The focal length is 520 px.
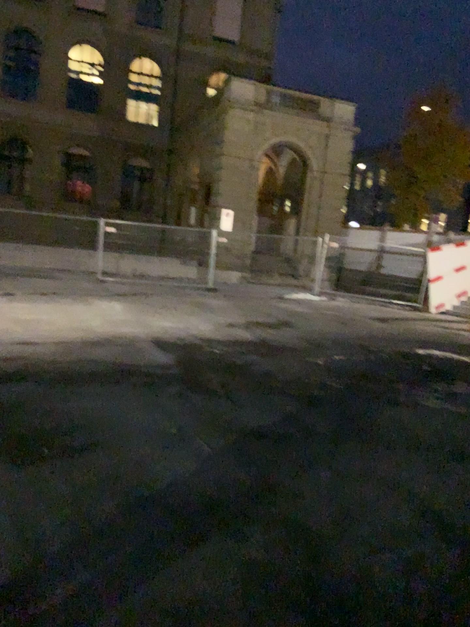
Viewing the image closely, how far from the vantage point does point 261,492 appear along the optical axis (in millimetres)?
3283

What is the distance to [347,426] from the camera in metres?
4.63

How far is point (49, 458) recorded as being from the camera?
11.7ft

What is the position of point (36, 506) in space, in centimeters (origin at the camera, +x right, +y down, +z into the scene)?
(-110, 111, 292)

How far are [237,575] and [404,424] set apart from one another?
2.84 m

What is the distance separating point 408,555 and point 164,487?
1.45m

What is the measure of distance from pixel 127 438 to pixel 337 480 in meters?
1.58

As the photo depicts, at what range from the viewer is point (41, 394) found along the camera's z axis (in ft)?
15.8

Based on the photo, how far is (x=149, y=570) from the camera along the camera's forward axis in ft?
7.91

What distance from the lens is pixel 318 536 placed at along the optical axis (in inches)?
111

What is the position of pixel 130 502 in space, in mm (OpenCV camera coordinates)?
(-602, 1127, 3027)

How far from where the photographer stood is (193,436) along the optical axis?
4129 millimetres

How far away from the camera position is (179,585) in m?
2.33

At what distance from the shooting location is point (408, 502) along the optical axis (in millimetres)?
3291

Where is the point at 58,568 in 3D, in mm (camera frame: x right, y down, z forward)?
(-796, 1187, 2381)
